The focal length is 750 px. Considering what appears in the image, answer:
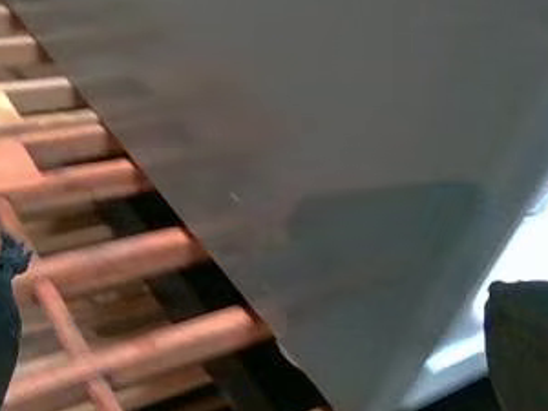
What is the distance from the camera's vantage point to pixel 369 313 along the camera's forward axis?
22.9 cm

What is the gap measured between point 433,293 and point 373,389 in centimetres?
4.5

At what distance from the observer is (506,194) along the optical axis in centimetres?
19.2

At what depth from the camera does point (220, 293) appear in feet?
0.978

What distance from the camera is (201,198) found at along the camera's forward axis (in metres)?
0.289

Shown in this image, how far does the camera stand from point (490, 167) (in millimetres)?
184

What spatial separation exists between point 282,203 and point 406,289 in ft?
0.180

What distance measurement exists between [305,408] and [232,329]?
1.53 inches

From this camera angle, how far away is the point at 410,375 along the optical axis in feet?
0.784

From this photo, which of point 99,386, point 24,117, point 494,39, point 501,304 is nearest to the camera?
point 501,304

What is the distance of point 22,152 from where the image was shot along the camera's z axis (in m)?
0.297

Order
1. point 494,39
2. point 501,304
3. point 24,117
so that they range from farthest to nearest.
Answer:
1. point 24,117
2. point 494,39
3. point 501,304

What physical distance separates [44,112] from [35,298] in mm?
118

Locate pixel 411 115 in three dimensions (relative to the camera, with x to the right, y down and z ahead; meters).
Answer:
(0.034, -0.023, 0.195)

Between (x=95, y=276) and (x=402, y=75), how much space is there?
0.137 metres

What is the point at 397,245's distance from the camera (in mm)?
211

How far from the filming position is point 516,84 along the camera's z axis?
0.171 meters

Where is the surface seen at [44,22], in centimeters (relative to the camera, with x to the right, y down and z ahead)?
(-11.8, -9.4, 37.4)

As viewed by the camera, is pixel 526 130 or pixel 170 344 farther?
pixel 170 344

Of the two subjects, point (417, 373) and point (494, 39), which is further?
point (417, 373)

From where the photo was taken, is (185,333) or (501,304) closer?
(501,304)

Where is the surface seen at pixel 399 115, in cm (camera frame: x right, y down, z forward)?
(3.2, -2.3, 19.8)

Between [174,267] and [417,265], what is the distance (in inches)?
4.51
